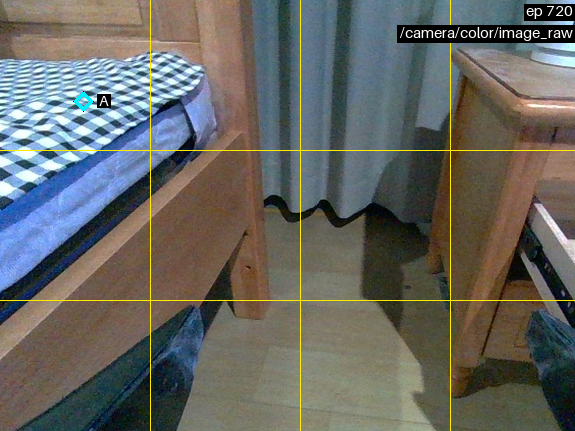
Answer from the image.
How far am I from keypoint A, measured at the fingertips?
375 millimetres.

